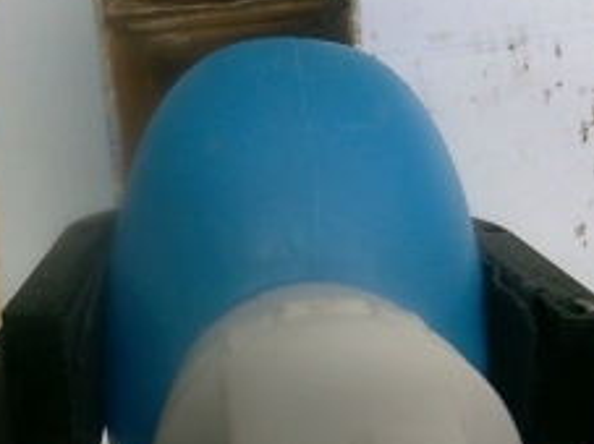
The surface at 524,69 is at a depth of 16.1 in.
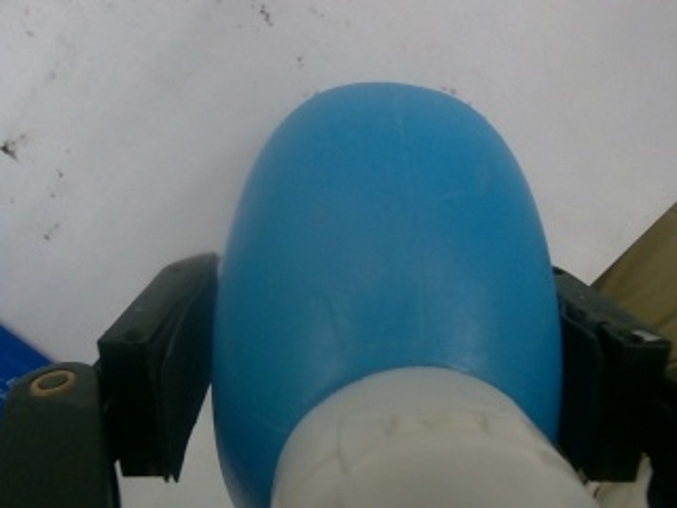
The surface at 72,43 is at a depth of 7.6 in.
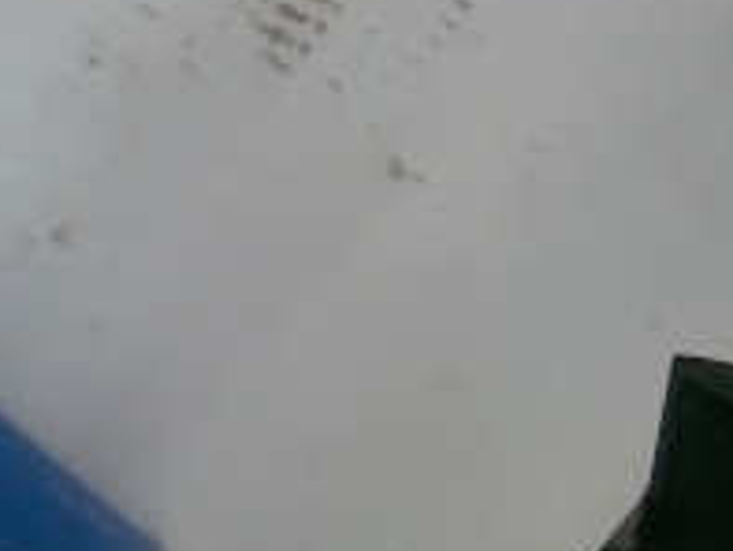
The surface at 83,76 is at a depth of 13.2 in.
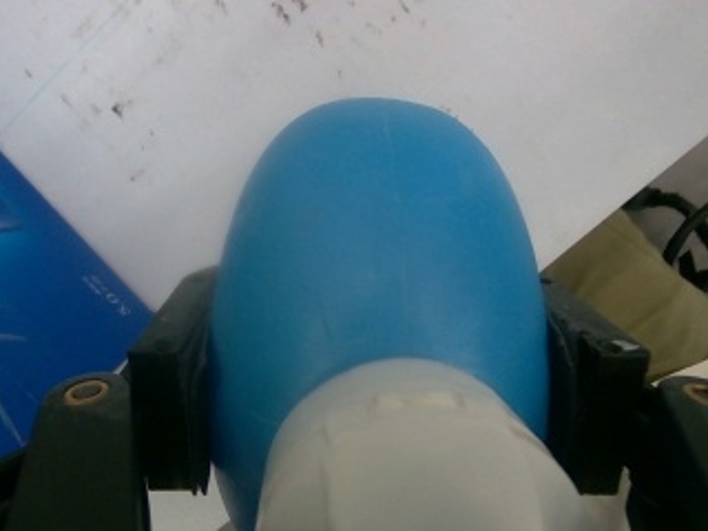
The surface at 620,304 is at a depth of 18.1 in.
